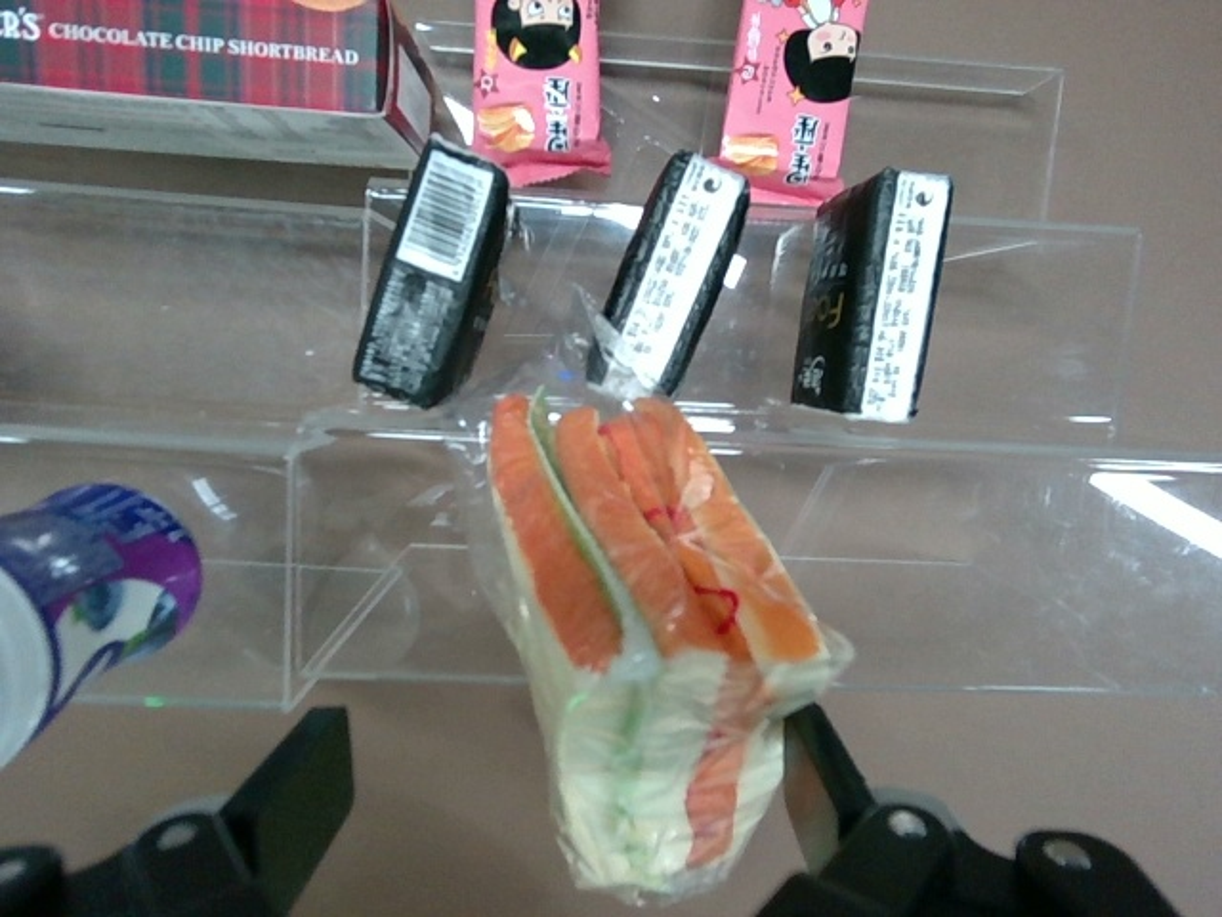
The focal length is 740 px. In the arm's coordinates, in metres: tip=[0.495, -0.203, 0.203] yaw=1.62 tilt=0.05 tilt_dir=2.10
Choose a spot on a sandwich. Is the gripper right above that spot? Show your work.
Sandwich: pixel (650, 640)
Spot straight below the gripper: (573, 712)
Offset right in the image ≈ 0.014 m
Offset up in the image ≈ 0.024 m
Image right, in the arm's axes = (cos(yaw), sin(yaw)) = (cos(1.62), sin(1.62)) = (-0.049, 0.999)
Image up, in the arm's axes = (-sin(yaw), cos(yaw)) = (-0.999, -0.049)
Move = offset right * image right + offset up * image up = 0.014 * (-0.049, 0.999) + 0.024 * (-0.999, -0.049) = (-0.025, 0.013) m
Target = tip + move = (0.495, -0.203) + (-0.025, 0.013) = (0.470, -0.190) m
Distance to move = sqrt((-0.025)^2 + 0.013^2) = 0.028 m
Lined up (within 0.02 m)? 0.028 >= 0.02, so no
